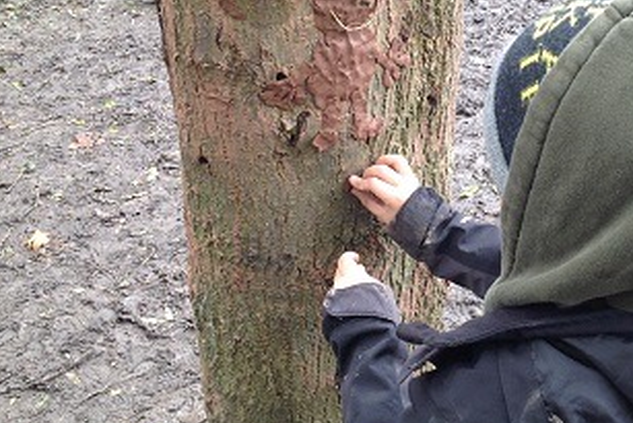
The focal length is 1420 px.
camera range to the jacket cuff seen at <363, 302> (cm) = 167.2
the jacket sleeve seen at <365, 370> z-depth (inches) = 63.5
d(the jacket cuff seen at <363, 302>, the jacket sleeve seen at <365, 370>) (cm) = 9.3
